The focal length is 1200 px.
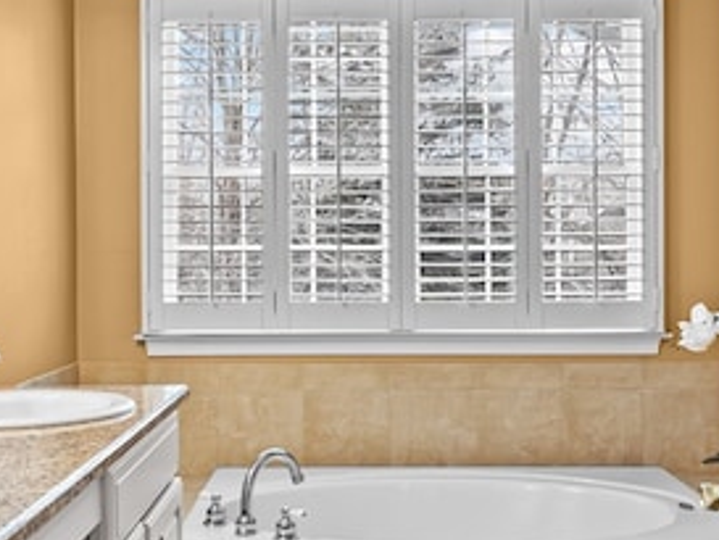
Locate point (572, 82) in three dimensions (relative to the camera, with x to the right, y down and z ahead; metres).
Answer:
(0.73, -0.64, 4.11)

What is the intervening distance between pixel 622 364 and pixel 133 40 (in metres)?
2.01

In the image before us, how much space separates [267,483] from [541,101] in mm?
1579

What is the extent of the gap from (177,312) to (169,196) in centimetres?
40

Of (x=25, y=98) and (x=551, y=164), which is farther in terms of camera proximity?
(x=551, y=164)

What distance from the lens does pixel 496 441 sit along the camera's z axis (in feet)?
13.5

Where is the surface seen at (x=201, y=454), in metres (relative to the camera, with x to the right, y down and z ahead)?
(-0.54, 0.63, 4.08)

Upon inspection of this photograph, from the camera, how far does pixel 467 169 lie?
4113 millimetres

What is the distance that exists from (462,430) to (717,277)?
1.02m

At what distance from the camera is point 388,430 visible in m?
4.10

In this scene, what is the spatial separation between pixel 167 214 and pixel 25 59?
2.79 ft

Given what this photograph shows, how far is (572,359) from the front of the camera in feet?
13.6

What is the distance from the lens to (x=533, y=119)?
411 centimetres

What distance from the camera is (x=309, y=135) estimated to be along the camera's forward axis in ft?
13.5

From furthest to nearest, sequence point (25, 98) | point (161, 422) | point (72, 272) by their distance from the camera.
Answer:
point (72, 272), point (25, 98), point (161, 422)

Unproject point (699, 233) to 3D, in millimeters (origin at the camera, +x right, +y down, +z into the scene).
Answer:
(1163, -127, 4151)

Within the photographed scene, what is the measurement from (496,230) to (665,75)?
78 centimetres

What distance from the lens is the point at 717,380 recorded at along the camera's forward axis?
412 cm

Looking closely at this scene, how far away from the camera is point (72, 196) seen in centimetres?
409

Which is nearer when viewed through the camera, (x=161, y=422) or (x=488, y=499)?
(x=161, y=422)

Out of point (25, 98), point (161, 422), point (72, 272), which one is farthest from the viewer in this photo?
point (72, 272)

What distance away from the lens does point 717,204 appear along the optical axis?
415cm

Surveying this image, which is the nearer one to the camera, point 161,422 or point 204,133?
point 161,422
